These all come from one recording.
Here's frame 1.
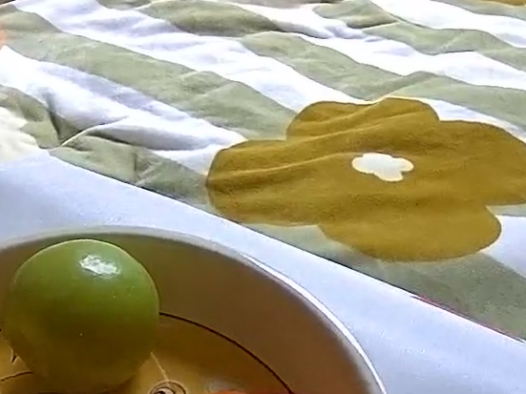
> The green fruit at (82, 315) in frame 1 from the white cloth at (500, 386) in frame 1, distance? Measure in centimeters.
Close to 15.3 centimetres.
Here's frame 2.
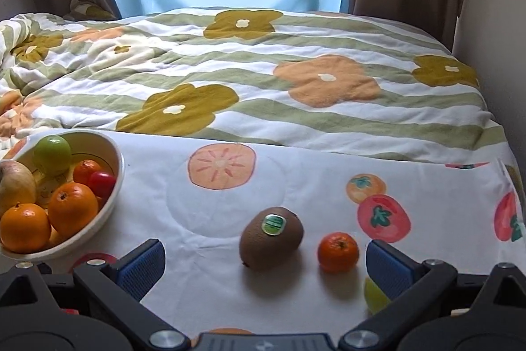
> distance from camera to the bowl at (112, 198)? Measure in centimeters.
About 30.6 centimetres from the camera.
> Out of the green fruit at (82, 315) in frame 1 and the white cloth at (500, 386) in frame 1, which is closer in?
The green fruit is closer to the camera.
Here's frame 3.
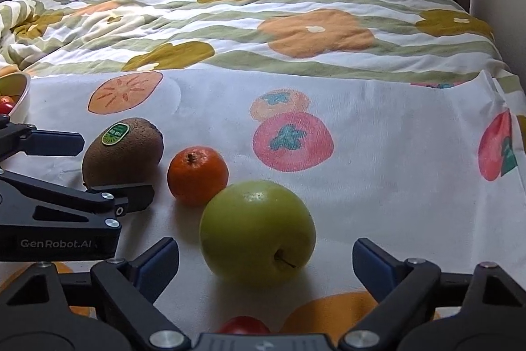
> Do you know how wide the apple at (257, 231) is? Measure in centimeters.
About 4.7 centimetres.
